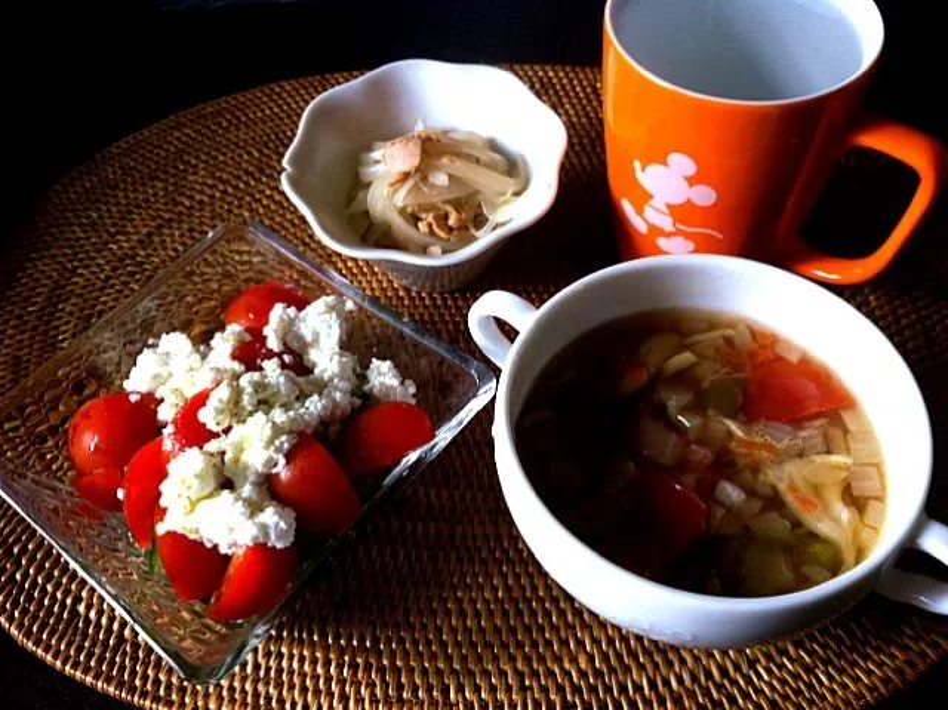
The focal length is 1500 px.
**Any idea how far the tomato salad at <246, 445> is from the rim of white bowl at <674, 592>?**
13.3 cm

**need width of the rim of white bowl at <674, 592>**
10.8 cm

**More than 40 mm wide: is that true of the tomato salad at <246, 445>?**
yes

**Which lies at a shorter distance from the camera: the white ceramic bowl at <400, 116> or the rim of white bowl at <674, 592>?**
the rim of white bowl

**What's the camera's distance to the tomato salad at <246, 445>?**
42.8 cm

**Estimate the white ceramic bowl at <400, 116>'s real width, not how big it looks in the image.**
10.1 cm

